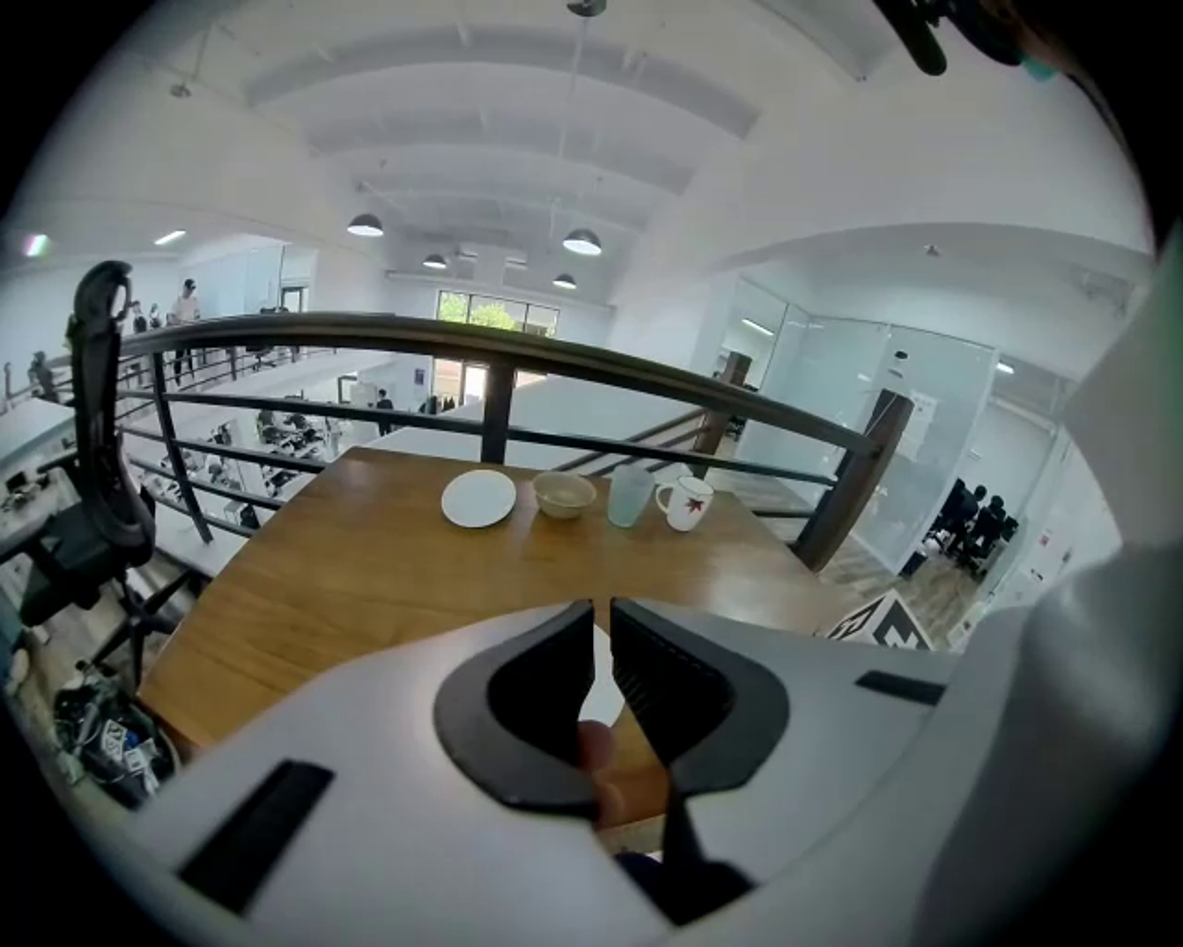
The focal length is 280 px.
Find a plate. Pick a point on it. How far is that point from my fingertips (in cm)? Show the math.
Where the fingertips would meet: pixel (614, 600), depth ≈ 11.0 cm
Plate: pixel (477, 498), depth ≈ 47.4 cm
Ahead = object depth − fingertip depth = 47.4 − 11.0 = 36.4 cm
Right of the fingertips ≈ -21.8 cm
Down from the fingertips ≈ -0.6 cm
Total distance = √(ahead² + right² + down²) = √(36.4² + (-21.8)² + (-0.6)²) = 42.4 cm
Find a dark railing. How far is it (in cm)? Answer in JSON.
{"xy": [503, 350], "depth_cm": 54.3}
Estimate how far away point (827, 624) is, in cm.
36.6
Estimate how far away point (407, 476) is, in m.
0.481
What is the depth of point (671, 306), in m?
3.292
